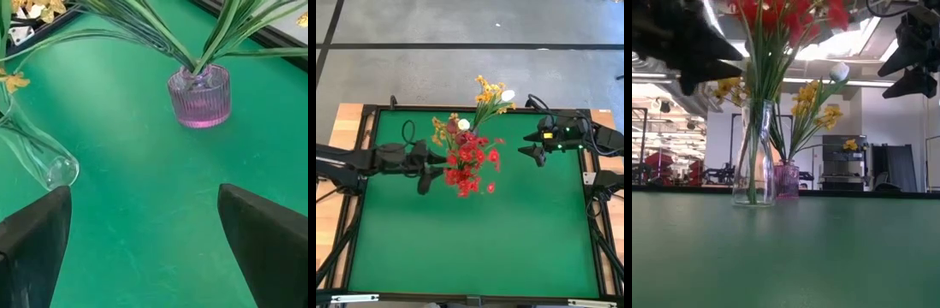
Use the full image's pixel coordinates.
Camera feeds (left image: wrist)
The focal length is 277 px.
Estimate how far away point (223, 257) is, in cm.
26.8
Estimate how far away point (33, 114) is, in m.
0.506
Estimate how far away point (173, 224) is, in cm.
30.4
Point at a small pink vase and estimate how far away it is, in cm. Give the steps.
Position in the image: (199, 94)
Endpoints: (171, 98), (230, 94)
Size in pixels = √((230 - 171)² + (98 - 94)²) = 59 px
True size ≈ 6.8 cm
Distance = focal length × true size / size in pixels = 277 × 6.8 / 59 = 31.9 cm
